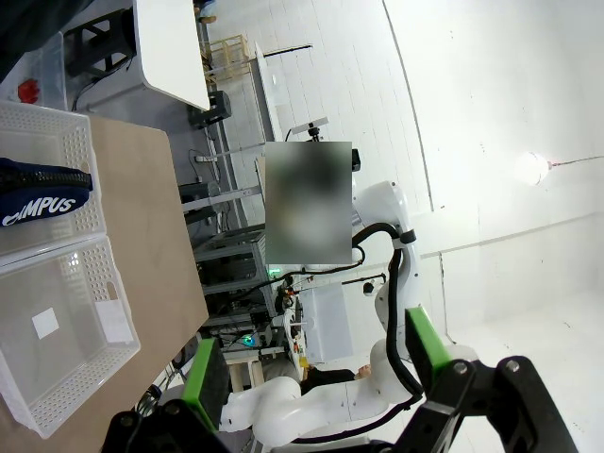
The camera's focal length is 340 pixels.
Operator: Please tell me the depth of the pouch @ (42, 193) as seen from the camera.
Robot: I'd estimate 0.37 meters.
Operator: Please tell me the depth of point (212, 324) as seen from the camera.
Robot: I'd estimate 2.61 meters.
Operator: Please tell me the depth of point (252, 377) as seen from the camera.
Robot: I'd estimate 2.56 meters.
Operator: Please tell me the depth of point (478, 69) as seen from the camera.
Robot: I'd estimate 3.28 meters.
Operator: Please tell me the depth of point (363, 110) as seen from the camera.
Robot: I'd estimate 3.61 meters.
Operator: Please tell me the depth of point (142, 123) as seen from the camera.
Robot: I'd estimate 2.40 meters.
